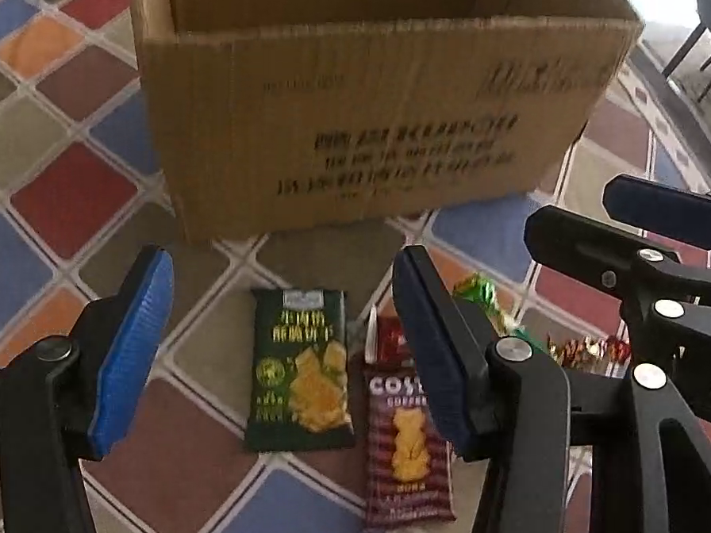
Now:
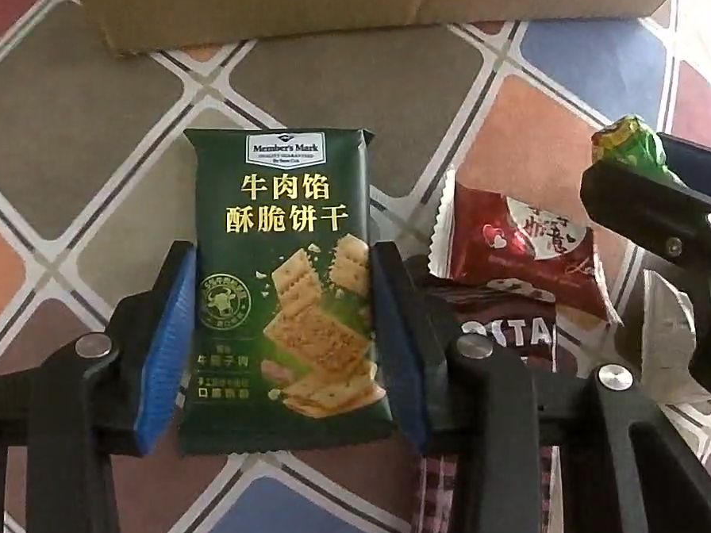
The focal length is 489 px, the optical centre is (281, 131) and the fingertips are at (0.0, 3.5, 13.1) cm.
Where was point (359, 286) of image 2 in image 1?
[338, 366]
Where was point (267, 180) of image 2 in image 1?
[294, 315]
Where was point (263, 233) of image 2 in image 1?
[290, 340]
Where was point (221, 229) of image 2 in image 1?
[269, 338]
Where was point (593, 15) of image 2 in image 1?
[484, 198]
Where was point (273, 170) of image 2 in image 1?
[296, 310]
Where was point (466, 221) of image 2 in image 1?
[383, 332]
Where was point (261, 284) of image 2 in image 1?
[289, 364]
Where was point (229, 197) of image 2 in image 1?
[274, 323]
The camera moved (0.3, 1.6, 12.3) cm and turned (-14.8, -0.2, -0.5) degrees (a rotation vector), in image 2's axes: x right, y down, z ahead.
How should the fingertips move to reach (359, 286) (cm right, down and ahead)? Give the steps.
In image 1: (338, 366)
Lens distortion: too large to triangulate
Depth by eye ≈ 11.2 cm
Right of the camera ≈ 1.9 cm
Down from the camera ≈ 3.7 cm
Offset = (right, down, depth) - fingertips = (1.9, 3.7, 11.2) - (0.0, 3.5, 13.1) = (1.9, 0.2, -1.9) cm
Would closing now pinch that exact spot? yes
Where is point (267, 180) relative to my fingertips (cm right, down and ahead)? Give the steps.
In image 1: (294, 315)
Lens distortion: too large to triangulate
Depth by eye ≈ 12.3 cm
Right of the camera = (x - centre x) × depth / focal length = (267 - 281) × 12.3 / 489 = -0.4 cm
Down from the camera = (y - centre y) × depth / focal length = (180 - 131) × 12.3 / 489 = 1.2 cm
Offset = (right, down, depth) - fingertips = (-0.4, 1.2, 12.3) - (0.0, 3.5, 13.1) = (-0.4, -2.3, -0.8) cm
Would closing now pinch that exact spot? no
